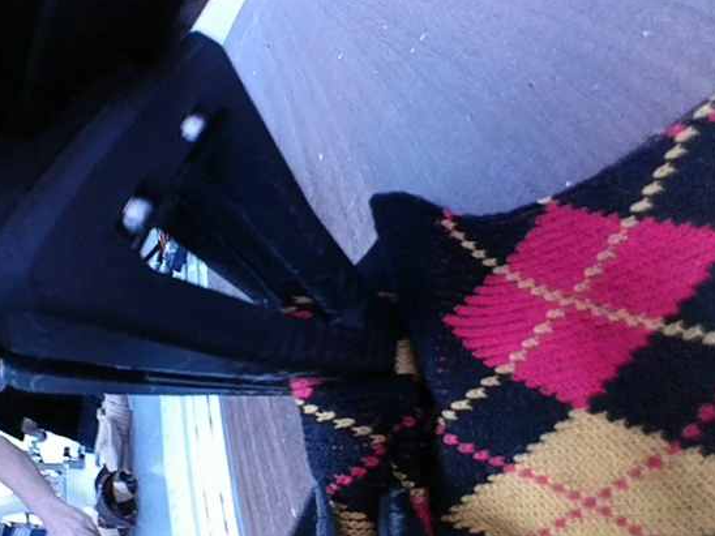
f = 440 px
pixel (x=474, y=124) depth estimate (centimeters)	10.2
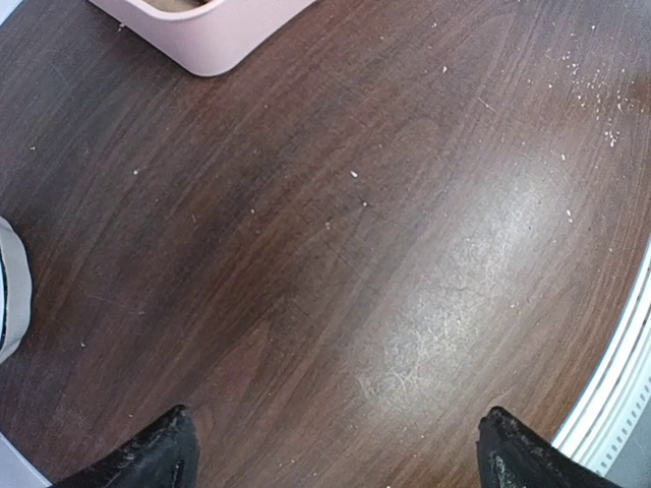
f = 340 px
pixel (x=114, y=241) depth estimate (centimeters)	20.4
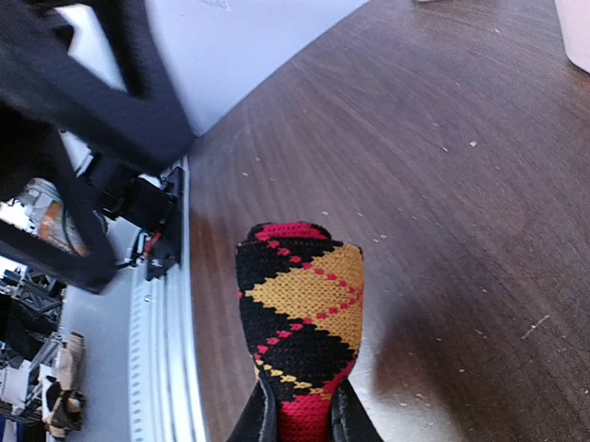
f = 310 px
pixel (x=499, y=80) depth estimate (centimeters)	20.2
